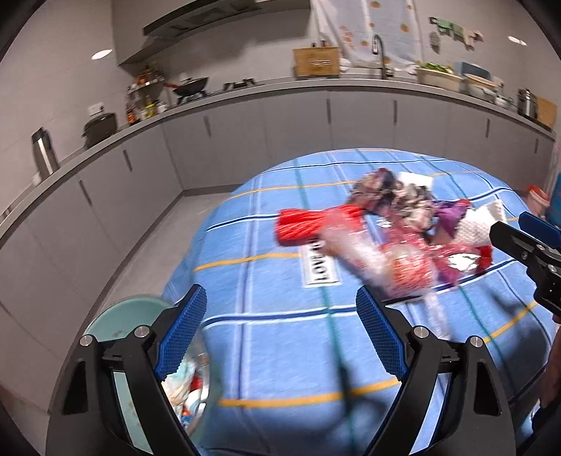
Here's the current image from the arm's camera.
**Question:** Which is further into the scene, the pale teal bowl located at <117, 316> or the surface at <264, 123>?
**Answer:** the surface at <264, 123>

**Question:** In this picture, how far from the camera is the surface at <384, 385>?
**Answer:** around 121 millimeters

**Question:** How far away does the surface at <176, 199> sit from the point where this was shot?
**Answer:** around 1678 millimeters

